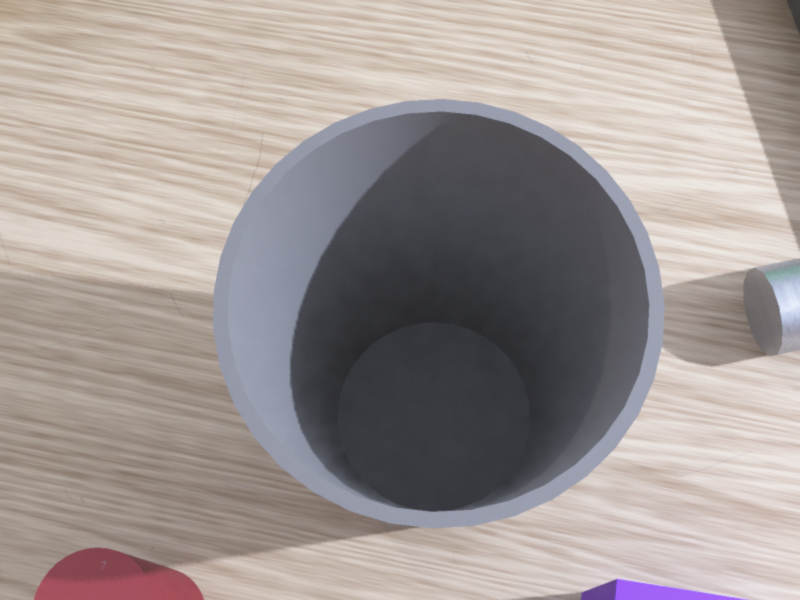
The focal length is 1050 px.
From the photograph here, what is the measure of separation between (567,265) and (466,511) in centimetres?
7.6

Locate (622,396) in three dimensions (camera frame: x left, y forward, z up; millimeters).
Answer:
(-44, 208, -19)

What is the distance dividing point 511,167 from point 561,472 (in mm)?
71

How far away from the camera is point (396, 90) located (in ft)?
1.150

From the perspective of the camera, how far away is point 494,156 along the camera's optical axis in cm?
23.4

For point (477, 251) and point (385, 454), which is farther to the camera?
point (385, 454)

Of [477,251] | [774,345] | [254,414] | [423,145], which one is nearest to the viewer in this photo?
[254,414]

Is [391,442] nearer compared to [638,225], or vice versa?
[638,225]

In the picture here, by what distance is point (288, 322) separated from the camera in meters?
0.254

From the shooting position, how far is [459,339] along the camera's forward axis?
1.044ft

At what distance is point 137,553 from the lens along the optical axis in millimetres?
304

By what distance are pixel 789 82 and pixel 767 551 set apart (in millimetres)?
154

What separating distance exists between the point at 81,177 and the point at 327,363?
0.373ft

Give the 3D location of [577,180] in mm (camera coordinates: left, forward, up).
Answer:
(-38, 223, 25)

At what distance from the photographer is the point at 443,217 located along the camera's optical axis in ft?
0.861

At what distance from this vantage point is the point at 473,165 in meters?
0.239

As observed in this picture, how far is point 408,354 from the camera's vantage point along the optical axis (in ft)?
1.040
